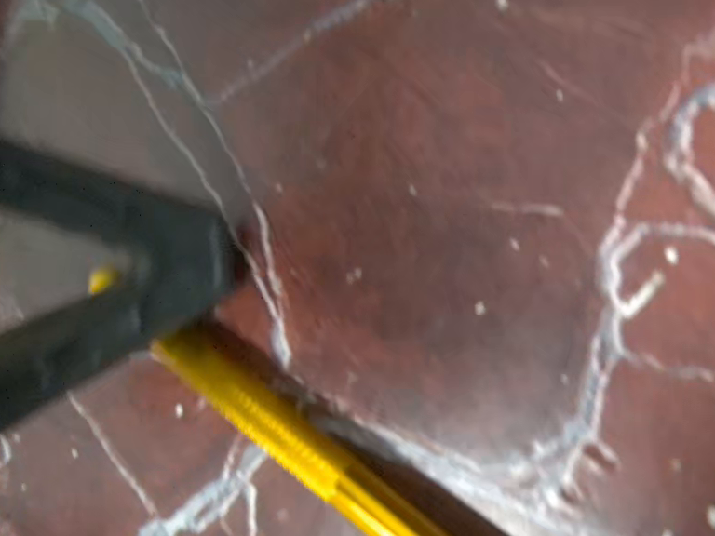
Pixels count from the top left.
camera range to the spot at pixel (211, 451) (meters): 0.125
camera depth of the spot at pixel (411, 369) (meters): 0.103
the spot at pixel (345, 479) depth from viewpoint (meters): 0.103
